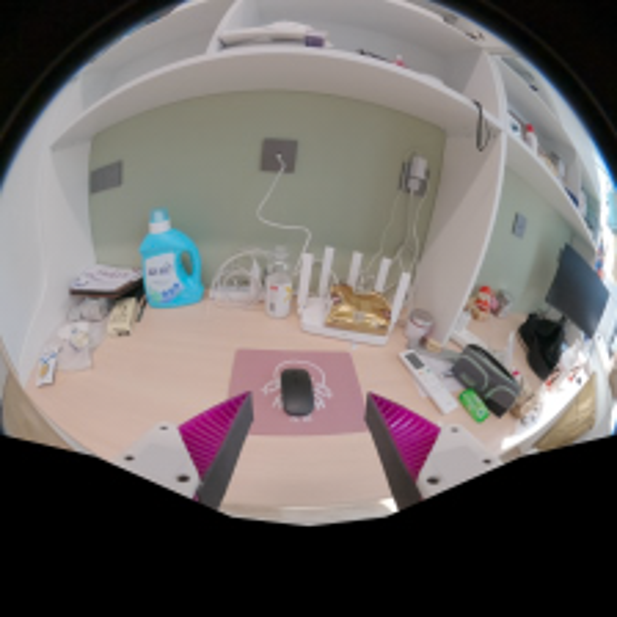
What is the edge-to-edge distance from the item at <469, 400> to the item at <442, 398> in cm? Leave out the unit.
2.3
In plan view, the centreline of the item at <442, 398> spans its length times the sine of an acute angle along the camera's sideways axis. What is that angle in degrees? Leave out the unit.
26
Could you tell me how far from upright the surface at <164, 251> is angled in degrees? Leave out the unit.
5
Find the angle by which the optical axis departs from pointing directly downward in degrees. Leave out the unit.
56
